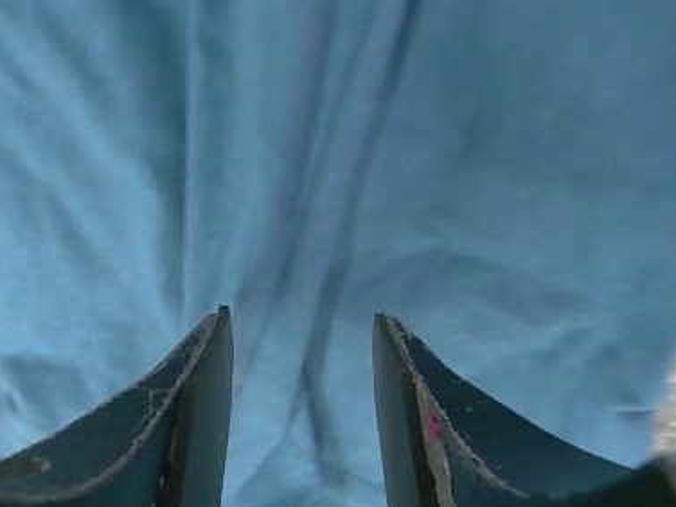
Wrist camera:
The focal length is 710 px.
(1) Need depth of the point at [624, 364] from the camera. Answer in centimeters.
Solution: 19.2 centimeters
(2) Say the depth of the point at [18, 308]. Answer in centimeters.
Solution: 19.9 centimeters
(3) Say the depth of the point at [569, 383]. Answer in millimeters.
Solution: 198 millimeters
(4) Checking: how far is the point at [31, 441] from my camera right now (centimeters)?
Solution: 20.6 centimeters
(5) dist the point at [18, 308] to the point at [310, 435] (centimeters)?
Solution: 9.2 centimeters
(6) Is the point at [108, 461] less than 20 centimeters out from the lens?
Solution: yes
